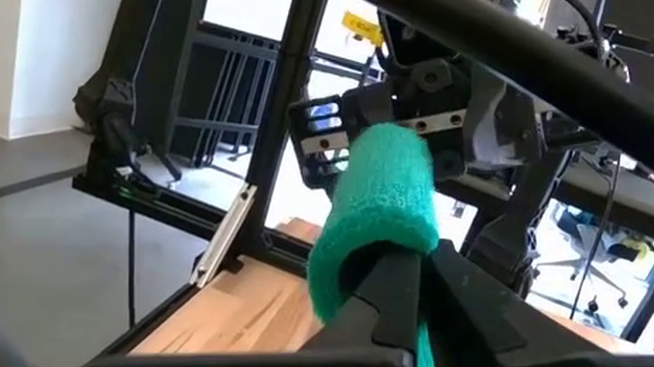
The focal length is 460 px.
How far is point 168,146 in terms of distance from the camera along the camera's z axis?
9.322 feet

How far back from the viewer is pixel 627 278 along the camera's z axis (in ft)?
9.331

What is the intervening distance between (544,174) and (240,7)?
8.368ft

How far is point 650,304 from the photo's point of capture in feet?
7.160

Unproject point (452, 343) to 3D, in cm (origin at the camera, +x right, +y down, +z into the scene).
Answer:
(2.1, 2.7, 7.6)

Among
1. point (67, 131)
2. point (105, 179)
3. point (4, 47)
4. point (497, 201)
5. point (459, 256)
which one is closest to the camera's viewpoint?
point (459, 256)

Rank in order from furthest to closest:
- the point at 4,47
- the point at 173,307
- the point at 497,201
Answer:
the point at 4,47 > the point at 497,201 > the point at 173,307

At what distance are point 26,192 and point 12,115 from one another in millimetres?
649

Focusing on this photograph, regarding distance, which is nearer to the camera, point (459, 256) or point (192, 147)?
point (459, 256)

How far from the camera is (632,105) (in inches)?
2.20

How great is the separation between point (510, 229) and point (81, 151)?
270.9 centimetres

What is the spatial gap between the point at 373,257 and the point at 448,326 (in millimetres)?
26

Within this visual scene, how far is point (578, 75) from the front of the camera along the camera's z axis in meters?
0.058

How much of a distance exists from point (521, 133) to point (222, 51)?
2.746m

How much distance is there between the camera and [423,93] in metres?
0.262

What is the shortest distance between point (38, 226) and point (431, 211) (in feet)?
7.188

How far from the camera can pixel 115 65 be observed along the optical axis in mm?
681

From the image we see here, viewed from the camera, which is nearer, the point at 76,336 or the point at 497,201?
the point at 497,201

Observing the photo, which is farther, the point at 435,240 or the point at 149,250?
the point at 149,250

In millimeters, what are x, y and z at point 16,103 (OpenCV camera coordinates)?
(-1606, -418, 2565)

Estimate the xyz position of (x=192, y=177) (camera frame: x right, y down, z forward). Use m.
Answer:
(-0.764, -0.038, 2.752)

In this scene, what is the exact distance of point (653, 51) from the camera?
1.042 meters

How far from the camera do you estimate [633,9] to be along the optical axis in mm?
2843
